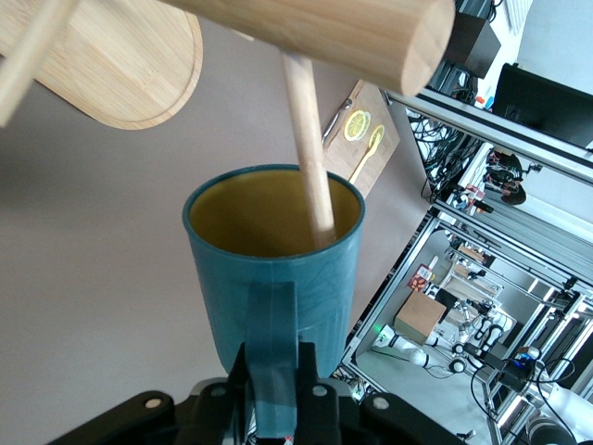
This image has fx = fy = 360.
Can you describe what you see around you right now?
A blue-green mug with a mustard-yellow inside is at my gripper, with a wooden peg from a wooden stand reaching into it. A small board with yellow slices lies on the grey table behind it. Beyond the table there are metal frames, cables, a cardboard box and white robot arms.
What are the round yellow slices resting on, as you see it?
They are resting on a small wooden board.
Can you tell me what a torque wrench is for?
It tightens a bolt or nut to a chosen amount of turning force.
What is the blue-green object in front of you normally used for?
Holding drinks.
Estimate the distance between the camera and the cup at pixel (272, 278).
0.132 m from the camera.
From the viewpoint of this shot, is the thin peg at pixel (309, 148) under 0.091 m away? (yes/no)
No
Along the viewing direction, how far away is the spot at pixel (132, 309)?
The depth is 0.485 m.
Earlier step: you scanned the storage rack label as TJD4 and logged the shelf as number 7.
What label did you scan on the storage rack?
TJD4
